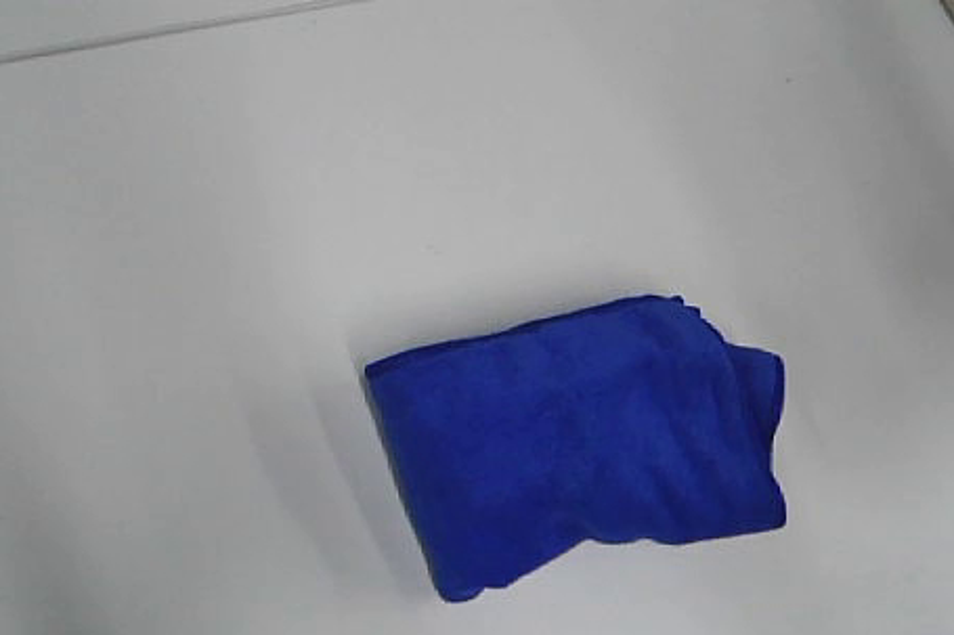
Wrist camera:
I'm curious how wide the towel is.
A: 10 cm B: 4 cm C: 6 cm
A
